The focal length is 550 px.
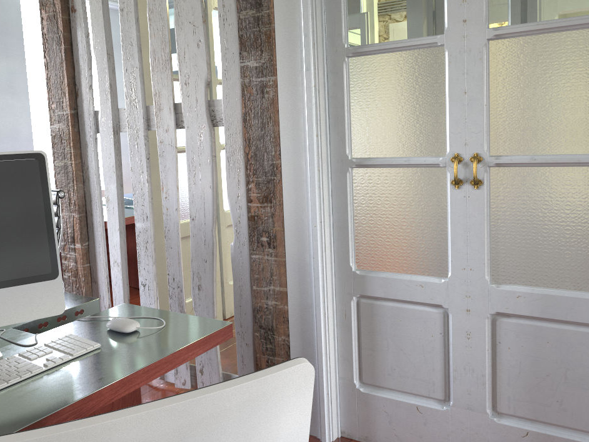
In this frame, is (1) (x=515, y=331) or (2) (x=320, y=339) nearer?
(1) (x=515, y=331)

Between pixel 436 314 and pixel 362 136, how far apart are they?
2.29 feet

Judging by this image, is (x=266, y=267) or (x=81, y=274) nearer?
(x=266, y=267)

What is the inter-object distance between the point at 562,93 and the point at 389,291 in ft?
2.95

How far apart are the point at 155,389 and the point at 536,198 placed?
2007 millimetres

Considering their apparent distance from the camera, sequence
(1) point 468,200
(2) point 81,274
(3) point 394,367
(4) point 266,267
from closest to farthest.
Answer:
1. (1) point 468,200
2. (3) point 394,367
3. (4) point 266,267
4. (2) point 81,274

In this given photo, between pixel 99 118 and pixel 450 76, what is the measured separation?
70.0 inches

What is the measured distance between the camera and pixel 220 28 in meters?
2.30

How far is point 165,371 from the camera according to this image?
130 cm

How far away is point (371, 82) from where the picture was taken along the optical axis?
2.00 meters

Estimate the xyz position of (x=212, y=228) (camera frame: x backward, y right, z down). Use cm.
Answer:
(-249, -37, 3)

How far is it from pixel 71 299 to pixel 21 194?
1.75ft

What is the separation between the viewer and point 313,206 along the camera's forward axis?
2115mm

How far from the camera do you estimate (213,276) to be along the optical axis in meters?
2.53

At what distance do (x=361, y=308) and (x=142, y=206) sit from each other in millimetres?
1209

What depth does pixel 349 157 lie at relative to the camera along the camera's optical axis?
6.85ft

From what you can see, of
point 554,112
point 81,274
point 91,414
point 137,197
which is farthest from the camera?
point 81,274

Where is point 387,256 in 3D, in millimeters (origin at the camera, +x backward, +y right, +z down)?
(-2078, 349, 130)

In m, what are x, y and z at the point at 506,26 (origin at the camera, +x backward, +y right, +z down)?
(-1.73, 0.68, -0.62)

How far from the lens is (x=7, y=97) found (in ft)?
17.7

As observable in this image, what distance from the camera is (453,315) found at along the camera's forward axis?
1.97 m

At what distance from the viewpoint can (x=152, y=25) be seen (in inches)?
98.2
